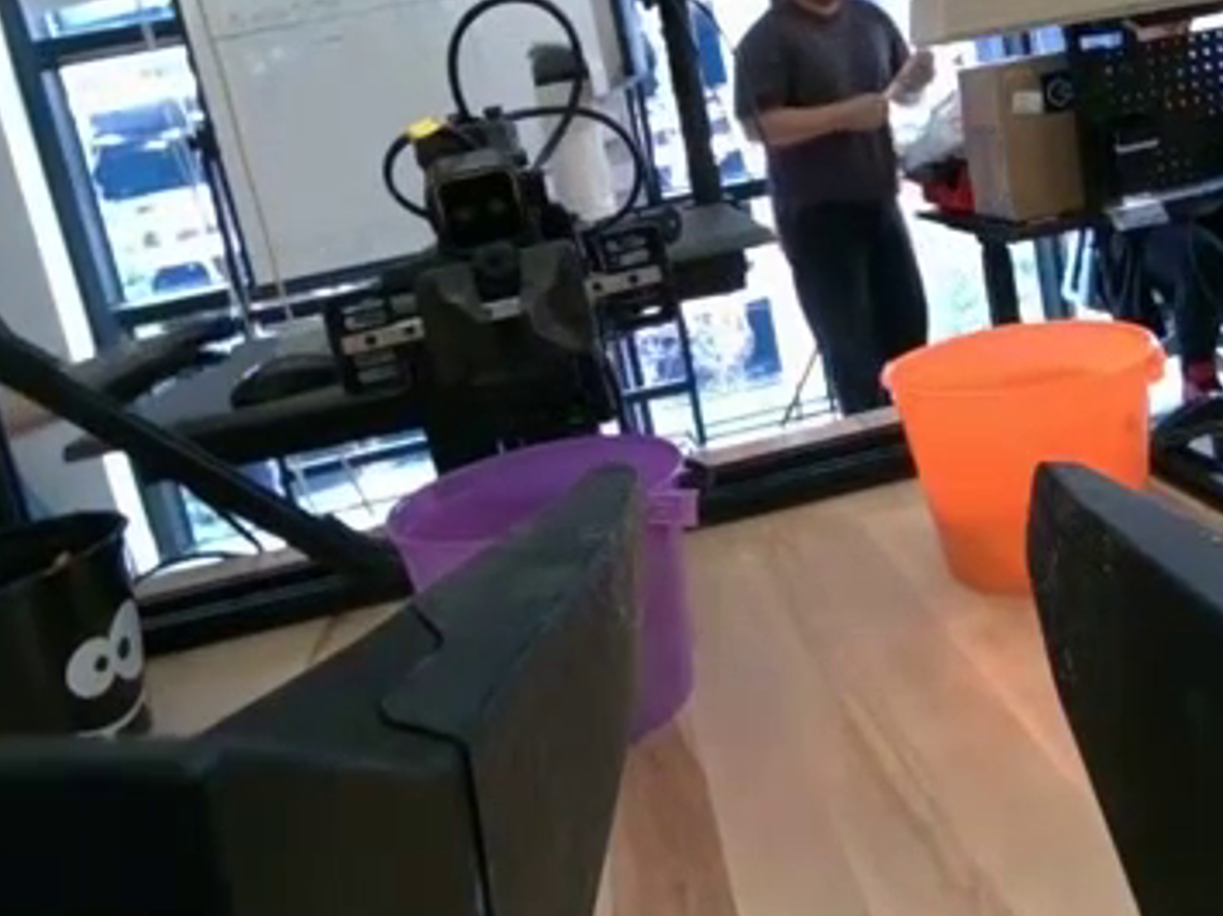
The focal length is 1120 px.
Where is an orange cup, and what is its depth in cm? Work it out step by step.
Location: (1021, 397)
Endpoints: (921, 487), (1150, 411)
Size in the image = √((1150 - 921)² + (487 - 411)²) = 241 px
True size ≈ 12.6 cm
Distance from the camera = focal length · true size / size in the image = 1120 · 12.6 / 241 = 58.6 cm
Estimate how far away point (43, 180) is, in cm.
340.3
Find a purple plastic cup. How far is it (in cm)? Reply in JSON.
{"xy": [487, 501], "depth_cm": 59.2}
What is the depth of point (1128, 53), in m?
2.412
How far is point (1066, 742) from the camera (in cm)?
45.7
